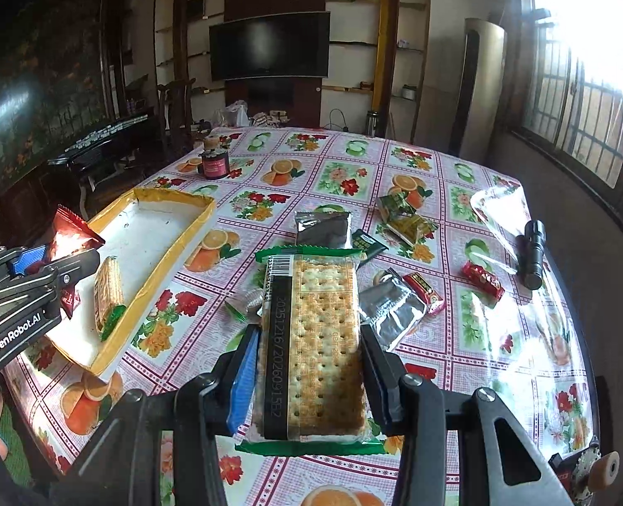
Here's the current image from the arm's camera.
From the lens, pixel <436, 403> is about 2.4 in away.
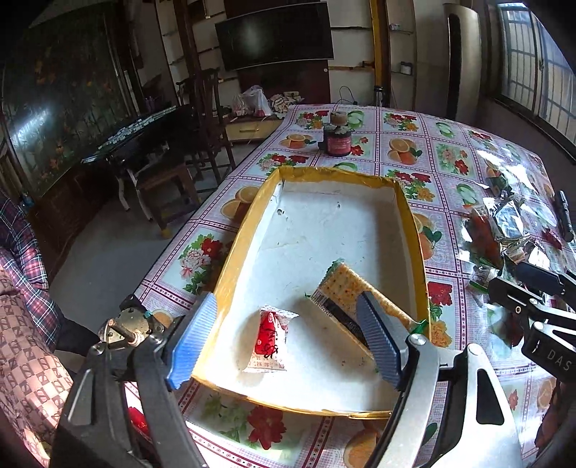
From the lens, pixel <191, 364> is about 3.0 in away.
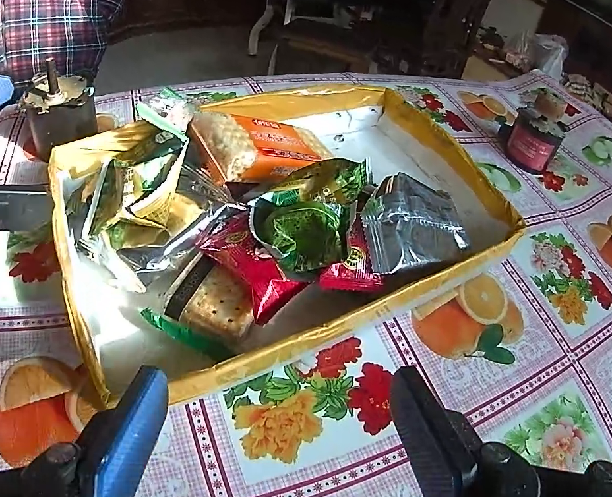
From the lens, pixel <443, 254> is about 9.4 in away.
